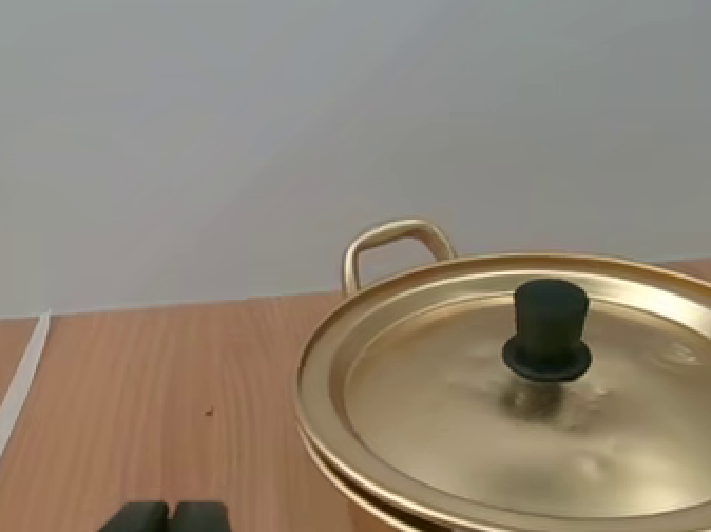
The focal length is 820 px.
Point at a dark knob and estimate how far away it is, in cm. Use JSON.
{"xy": [545, 349], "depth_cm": 25.9}
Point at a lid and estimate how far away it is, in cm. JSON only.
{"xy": [553, 402], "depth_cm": 25.5}
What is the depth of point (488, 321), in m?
0.307
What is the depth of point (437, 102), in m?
0.440
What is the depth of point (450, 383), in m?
0.271
